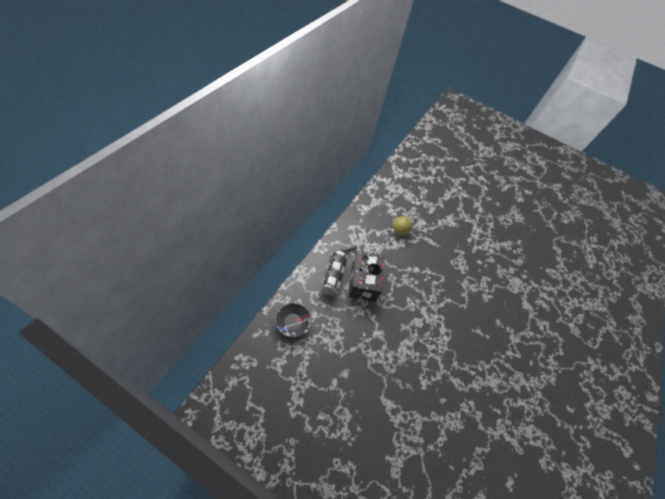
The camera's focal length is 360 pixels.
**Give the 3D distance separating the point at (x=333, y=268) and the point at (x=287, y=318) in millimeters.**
199

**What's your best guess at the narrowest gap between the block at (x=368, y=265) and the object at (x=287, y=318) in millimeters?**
136

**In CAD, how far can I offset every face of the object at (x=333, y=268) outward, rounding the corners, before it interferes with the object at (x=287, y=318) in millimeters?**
74

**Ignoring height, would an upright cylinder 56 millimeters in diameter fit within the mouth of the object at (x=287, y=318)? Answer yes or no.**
yes

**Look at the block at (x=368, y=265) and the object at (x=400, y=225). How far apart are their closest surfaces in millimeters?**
142

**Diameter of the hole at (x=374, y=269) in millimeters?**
44

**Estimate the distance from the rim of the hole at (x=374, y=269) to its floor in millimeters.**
43

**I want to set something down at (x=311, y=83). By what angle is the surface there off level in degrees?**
90

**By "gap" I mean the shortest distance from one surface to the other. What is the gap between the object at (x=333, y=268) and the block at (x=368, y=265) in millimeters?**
19

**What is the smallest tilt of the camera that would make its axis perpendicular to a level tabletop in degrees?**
34

